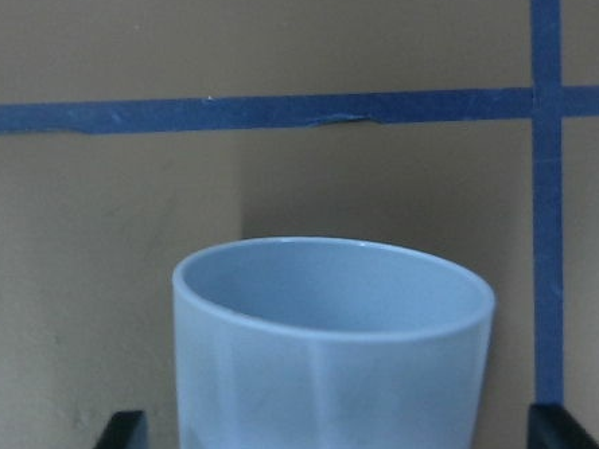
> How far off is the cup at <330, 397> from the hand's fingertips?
0.020 meters
